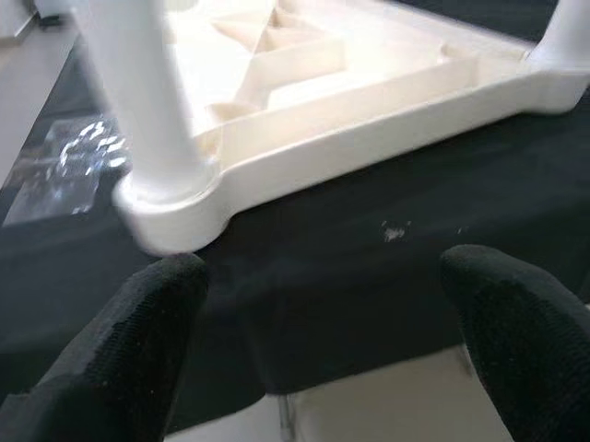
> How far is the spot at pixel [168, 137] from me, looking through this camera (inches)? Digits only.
7.6
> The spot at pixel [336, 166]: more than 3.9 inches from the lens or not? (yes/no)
yes
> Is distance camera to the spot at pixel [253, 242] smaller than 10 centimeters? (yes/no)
no
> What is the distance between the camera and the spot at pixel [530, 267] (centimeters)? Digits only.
8.0
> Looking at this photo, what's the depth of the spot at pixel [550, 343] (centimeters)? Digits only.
6.5
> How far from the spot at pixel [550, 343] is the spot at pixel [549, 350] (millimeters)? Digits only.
1
